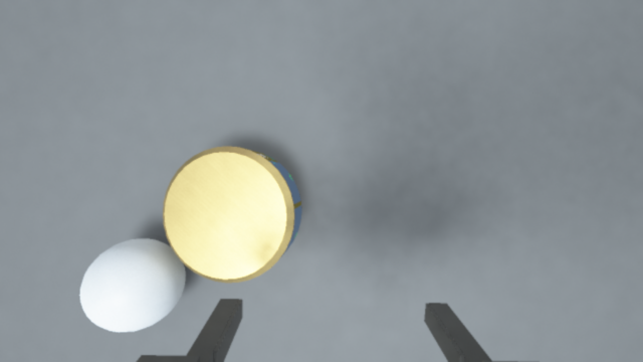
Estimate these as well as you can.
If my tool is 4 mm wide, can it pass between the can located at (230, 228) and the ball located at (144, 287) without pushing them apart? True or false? True.
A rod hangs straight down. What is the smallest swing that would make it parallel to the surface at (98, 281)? 67 deg.
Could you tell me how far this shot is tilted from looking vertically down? 6 deg.
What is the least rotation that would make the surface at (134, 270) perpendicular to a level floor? 42 deg.
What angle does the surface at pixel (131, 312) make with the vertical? 54 deg.
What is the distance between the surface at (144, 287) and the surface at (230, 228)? 58 mm.
